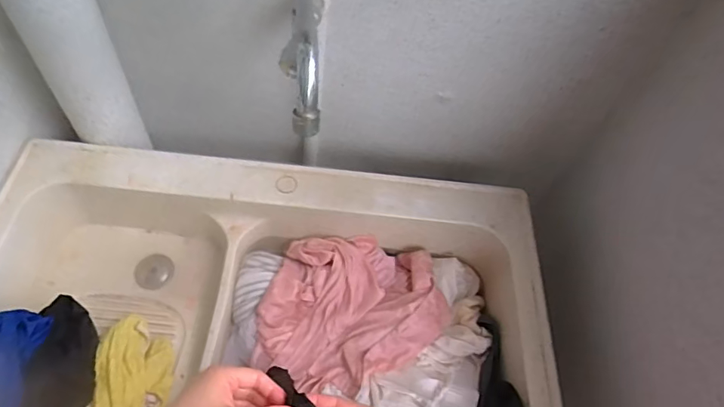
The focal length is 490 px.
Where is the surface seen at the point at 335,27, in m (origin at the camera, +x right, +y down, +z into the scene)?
(-0.039, -0.253, 0.705)

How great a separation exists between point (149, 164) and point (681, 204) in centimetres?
75.9

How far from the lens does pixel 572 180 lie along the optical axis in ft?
2.866

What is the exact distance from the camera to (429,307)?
777 millimetres

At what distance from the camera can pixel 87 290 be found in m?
0.795

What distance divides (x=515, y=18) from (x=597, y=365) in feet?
1.648

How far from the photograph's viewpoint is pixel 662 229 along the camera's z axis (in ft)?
2.091

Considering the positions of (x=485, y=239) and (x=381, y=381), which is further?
(x=485, y=239)

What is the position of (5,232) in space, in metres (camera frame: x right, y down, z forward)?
(-0.528, 0.043, 0.688)

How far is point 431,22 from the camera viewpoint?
703 mm

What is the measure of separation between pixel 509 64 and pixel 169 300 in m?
0.659

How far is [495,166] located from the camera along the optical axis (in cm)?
94.8

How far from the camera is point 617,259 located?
28.11 inches

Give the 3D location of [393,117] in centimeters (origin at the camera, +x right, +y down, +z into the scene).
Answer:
(5.4, -15.1, 86.6)

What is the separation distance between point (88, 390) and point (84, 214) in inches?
13.32

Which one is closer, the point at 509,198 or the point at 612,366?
the point at 612,366

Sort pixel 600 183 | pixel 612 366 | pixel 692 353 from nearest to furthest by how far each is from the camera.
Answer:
1. pixel 692 353
2. pixel 612 366
3. pixel 600 183

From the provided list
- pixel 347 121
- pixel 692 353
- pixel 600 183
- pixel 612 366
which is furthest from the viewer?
pixel 347 121

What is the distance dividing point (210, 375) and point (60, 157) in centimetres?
54.4

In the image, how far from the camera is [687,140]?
617 mm

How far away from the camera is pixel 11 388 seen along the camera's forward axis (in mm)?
584

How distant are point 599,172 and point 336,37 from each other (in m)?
0.461
